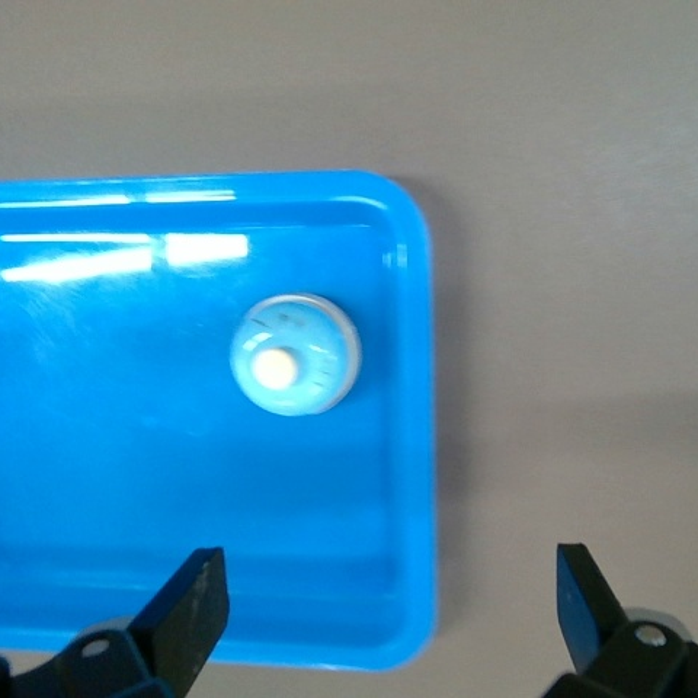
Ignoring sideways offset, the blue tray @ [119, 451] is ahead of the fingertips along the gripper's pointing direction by 16.3 centimetres.
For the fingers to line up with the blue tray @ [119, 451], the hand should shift 16.7 centimetres left.
